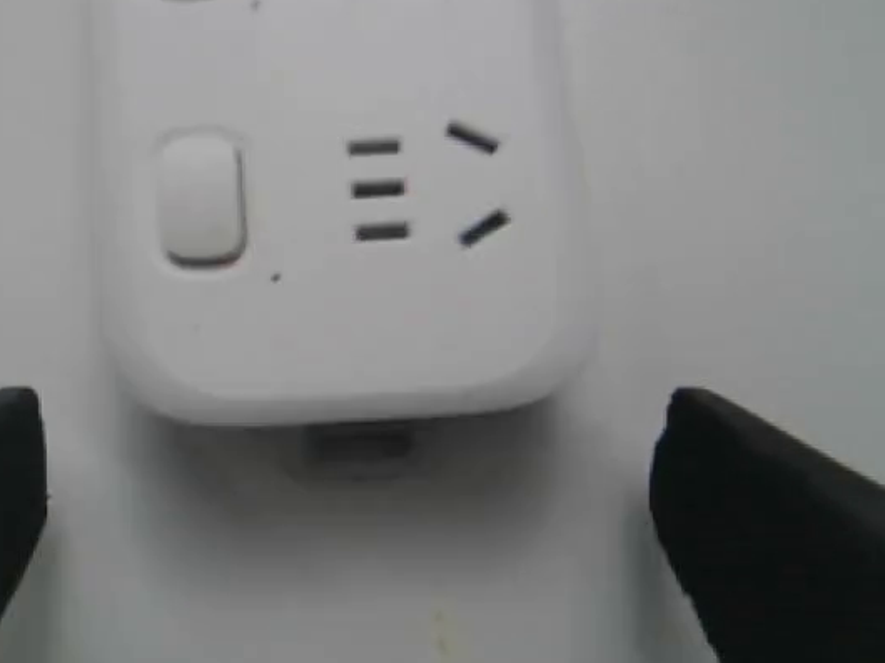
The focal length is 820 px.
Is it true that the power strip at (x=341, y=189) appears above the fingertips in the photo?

yes

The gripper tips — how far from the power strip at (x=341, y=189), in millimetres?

43mm

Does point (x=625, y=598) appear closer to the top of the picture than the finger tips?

no

